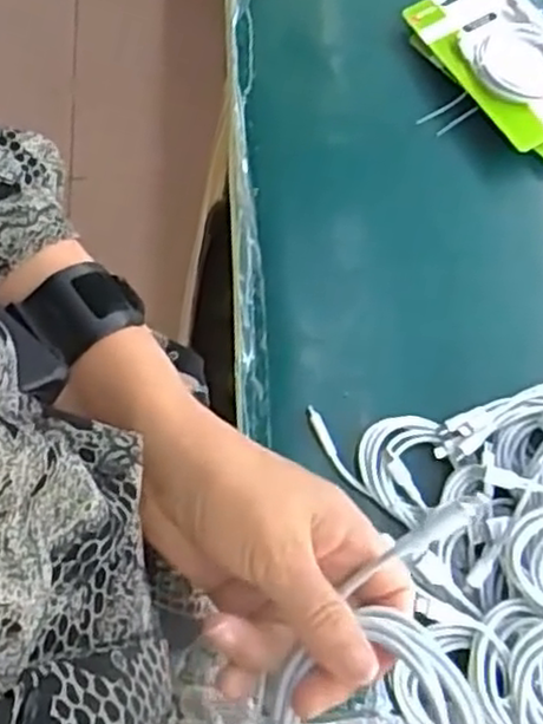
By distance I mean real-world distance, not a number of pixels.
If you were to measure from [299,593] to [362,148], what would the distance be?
50.1 cm

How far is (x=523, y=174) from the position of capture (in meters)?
0.69

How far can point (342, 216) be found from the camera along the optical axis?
72.1 cm

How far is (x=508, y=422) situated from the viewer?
0.61m

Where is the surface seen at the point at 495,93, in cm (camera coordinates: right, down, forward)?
(18.7, -22.5, 68.1)

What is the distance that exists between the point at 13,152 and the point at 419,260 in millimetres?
414

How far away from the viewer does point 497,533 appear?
569 millimetres

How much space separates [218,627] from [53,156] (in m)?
0.23

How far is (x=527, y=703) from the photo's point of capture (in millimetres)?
544

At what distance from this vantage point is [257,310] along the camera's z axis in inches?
25.84

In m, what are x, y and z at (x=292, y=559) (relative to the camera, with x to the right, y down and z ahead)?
(0.007, 0.073, 0.314)

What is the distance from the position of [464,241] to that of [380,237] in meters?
0.07

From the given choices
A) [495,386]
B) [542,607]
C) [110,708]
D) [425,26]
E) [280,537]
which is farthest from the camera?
[425,26]

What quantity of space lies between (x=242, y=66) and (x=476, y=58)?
20.4cm

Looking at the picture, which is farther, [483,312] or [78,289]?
[483,312]

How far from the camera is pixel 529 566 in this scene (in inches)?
21.66

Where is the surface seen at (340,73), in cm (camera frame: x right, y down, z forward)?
(6.2, -25.9, 72.0)

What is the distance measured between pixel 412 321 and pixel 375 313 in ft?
0.10

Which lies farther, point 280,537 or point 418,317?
point 418,317

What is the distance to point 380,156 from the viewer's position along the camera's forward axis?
72.1cm

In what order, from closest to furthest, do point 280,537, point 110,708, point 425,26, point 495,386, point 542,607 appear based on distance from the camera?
point 110,708 → point 280,537 → point 542,607 → point 495,386 → point 425,26

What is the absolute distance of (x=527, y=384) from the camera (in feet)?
2.08

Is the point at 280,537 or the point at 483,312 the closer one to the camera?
the point at 280,537
